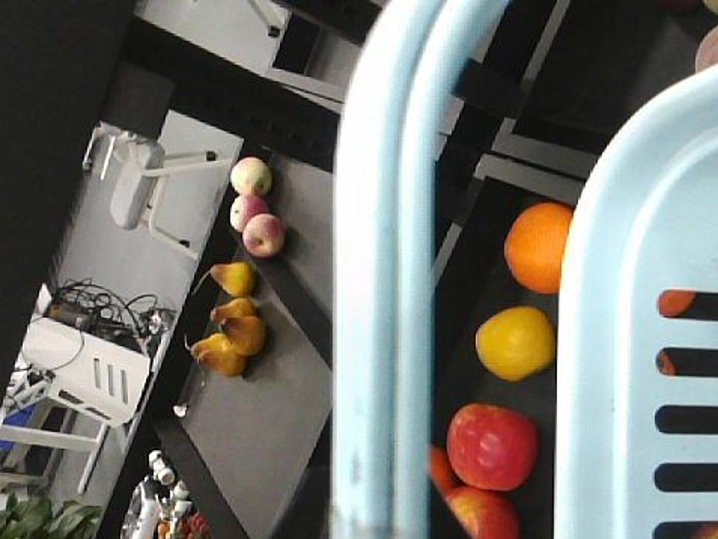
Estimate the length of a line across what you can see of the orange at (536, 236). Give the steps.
Actual size ≈ 9.0 cm
Opposite edges: (527, 288), (543, 202)
Apparent size = sqrt((543 - 527)^2 + (288 - 202)^2) = 87 px
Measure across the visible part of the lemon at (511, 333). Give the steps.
Actual size ≈ 7.2 cm
Opposite edges: (501, 312), (532, 374)
Apparent size = sqrt((532 - 501)^2 + (374 - 312)^2) = 69 px
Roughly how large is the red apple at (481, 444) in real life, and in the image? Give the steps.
Actual size ≈ 9.1 cm
Opposite edges: (448, 438), (536, 456)
Apparent size = sqrt((536 - 448)^2 + (456 - 438)^2) = 90 px
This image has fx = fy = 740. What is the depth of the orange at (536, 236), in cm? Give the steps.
Depth = focal length * actual size / apparent size = 740 * 9.0 / 87 = 76.6 cm
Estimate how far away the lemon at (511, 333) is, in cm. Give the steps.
Depth = focal length * actual size / apparent size = 740 * 7.2 / 69 = 77.2 cm
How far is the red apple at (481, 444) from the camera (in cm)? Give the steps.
Depth = focal length * actual size / apparent size = 740 * 9.1 / 90 = 74.8 cm
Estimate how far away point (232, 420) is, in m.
1.461
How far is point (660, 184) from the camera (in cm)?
21.1
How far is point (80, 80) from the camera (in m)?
0.321
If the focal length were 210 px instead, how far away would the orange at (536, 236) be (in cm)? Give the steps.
Depth = focal length * actual size / apparent size = 210 * 9.0 / 87 = 21.7 cm
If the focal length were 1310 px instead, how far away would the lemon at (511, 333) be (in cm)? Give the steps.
Depth = focal length * actual size / apparent size = 1310 * 7.2 / 69 = 136.7 cm
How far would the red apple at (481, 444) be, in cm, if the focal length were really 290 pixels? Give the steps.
Depth = focal length * actual size / apparent size = 290 * 9.1 / 90 = 29.3 cm
